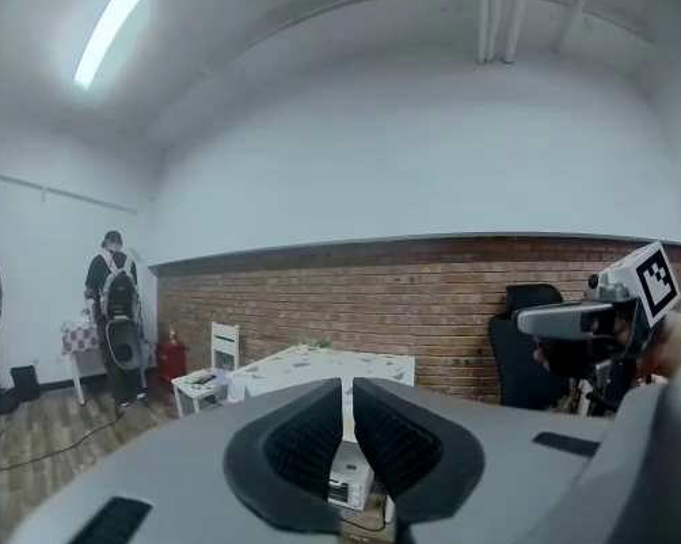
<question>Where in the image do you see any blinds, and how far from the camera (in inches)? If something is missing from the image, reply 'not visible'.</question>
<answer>not visible</answer>
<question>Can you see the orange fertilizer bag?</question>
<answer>no</answer>
<question>Point [489, 402] and the table near [327, 368]: distance? Give it in inches. If something is missing from the image, reply 'not visible'.</question>
<answer>~37.5 inches</answer>
